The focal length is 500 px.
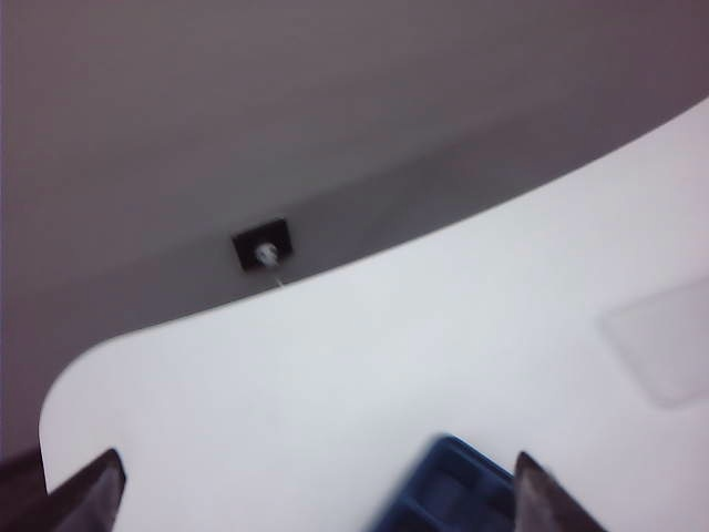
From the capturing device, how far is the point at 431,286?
1.118 feet

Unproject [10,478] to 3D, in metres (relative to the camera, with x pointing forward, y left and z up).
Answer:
(0.949, 0.670, -0.400)

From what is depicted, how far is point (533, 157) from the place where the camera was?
0.910 metres

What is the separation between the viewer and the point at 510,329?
1.043 ft

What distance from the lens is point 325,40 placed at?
57.9 centimetres

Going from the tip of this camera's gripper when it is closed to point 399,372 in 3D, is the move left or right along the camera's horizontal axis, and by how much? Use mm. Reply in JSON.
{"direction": "right", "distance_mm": 31}

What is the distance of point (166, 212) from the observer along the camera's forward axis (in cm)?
64.8

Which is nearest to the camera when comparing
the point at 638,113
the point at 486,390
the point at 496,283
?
the point at 486,390

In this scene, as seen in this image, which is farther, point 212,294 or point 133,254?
point 212,294

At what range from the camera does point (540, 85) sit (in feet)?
2.584

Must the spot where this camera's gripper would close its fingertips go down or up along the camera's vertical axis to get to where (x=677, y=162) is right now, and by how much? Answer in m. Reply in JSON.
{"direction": "up", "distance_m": 0.122}

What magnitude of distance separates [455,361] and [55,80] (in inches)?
18.02

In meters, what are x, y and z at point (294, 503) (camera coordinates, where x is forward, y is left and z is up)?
(0.258, 0.036, -0.121)

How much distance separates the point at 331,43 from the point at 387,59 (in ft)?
0.267

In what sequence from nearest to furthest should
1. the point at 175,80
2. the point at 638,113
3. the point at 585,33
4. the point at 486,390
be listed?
1. the point at 486,390
2. the point at 175,80
3. the point at 585,33
4. the point at 638,113

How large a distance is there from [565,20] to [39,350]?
0.886 m

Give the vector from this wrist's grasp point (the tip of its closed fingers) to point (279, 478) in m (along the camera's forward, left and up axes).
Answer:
(0.171, 0.035, -0.073)

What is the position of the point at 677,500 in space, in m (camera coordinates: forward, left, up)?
(0.255, -0.159, -0.118)

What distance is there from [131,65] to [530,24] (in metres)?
0.515

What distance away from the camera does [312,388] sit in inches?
11.69

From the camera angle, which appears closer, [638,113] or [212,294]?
[212,294]

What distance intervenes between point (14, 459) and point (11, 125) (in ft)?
2.220

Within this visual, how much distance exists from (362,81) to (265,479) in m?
0.513

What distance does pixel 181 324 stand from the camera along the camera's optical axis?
0.330 meters

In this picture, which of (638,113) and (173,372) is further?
(638,113)

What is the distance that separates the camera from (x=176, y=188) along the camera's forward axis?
2.064 feet

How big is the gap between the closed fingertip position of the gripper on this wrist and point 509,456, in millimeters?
206
